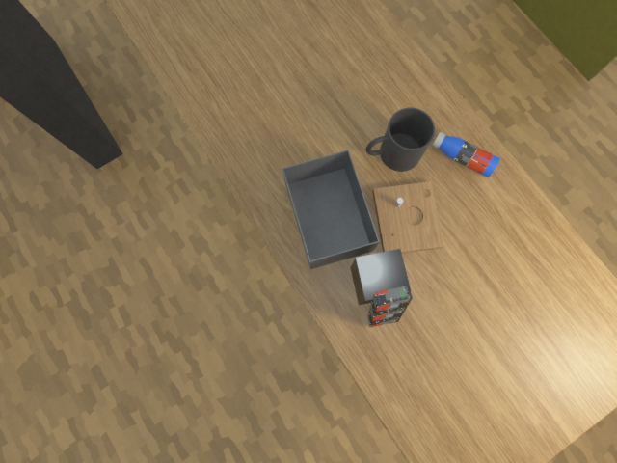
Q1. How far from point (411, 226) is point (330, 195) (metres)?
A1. 0.169 m

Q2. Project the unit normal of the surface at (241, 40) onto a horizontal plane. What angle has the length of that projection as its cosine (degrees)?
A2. 90 degrees

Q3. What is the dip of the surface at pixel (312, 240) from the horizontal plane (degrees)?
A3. 0 degrees

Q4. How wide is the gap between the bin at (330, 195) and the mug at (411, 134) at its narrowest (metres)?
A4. 0.040 m

